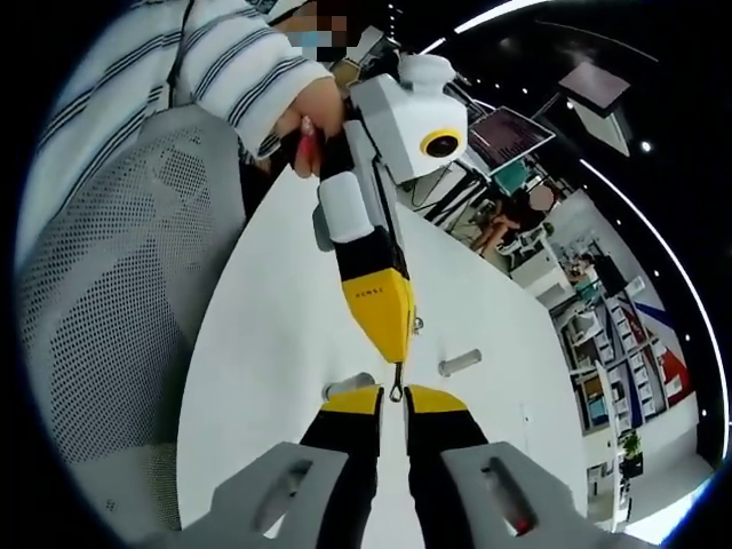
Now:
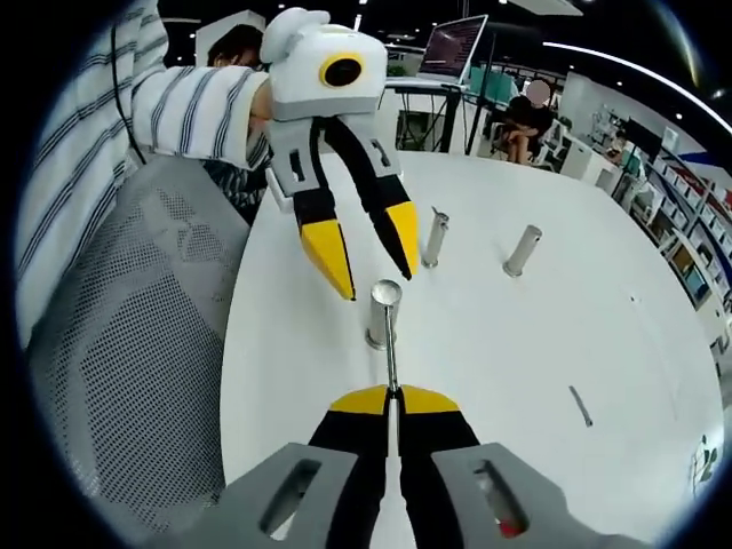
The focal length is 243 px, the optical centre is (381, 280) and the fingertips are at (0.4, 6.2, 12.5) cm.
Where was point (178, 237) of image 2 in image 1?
[177, 206]
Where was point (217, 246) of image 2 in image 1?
[209, 231]
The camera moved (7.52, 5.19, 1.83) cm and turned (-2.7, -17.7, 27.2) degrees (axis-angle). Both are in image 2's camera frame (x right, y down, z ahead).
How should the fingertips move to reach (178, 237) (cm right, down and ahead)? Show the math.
Same point in image 1: (177, 206)
Lens distortion: too large to triangulate
Estimated depth: about 19.2 cm
Right of the camera: about -22.0 cm
Down from the camera: about -4.7 cm
From the fingertips = (right, down, depth) - fingertips = (-22.0, -4.7, 19.2) - (0.4, 6.2, 12.5) = (-22.4, -10.9, 6.7) cm
Between the fingers? no
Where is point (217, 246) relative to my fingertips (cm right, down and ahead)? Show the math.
Same point in image 1: (209, 231)
Lens distortion: large, but it has little effect on this depth
Corrected for the turn = (209, 231) rotated by (2.7, 17.7, -27.2) degrees = (297, 284)
Parallax in x = 297 - 217 = 80 px
Pixels from centre = 297 - 381 = -84 px
Depth = (focal length * move right - pixels from centre * move ahead) / parallax = (243 * 7.52 - (-84) * 1.83) / 80 = (1827.36 - (-153.72)) / 80 = 1981.08 / 80 = 24.8 cm
Right of the camera: about -20.2 cm
Down from the camera: about -4.2 cm
From the fingertips = (right, down, depth) - fingertips = (-20.2, -4.2, 24.8) - (0.4, 6.2, 12.5) = (-20.6, -10.4, 12.3) cm
Between the fingers? no
